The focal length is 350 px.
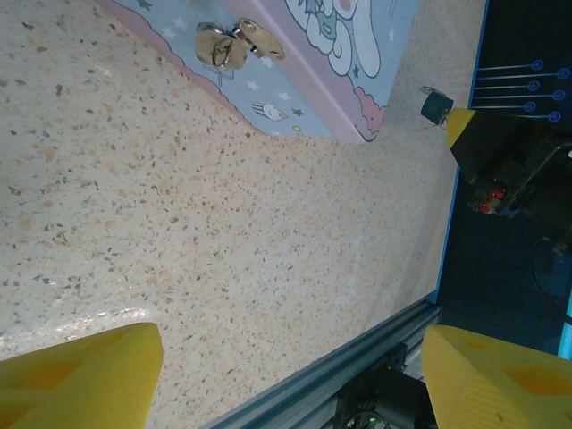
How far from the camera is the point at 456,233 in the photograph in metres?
0.696

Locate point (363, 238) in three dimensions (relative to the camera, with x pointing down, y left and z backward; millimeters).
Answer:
(25, -82, -367)

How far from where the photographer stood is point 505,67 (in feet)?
2.130

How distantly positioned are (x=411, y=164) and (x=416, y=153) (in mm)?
20

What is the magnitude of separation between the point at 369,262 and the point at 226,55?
0.999 ft

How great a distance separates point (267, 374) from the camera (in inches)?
10.69

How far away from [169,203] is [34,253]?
0.062 meters

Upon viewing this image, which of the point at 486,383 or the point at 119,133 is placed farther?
the point at 119,133

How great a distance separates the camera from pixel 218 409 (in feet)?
0.765

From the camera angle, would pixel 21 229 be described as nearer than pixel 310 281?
Yes

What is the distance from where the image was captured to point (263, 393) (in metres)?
0.271

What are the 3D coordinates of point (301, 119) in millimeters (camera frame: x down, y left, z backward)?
(-48, -8, -176)

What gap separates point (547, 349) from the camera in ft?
1.971

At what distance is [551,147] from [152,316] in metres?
0.263

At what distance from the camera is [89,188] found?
5.80 inches

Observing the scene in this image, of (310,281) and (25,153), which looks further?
(310,281)

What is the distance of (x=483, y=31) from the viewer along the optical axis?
64.7 centimetres
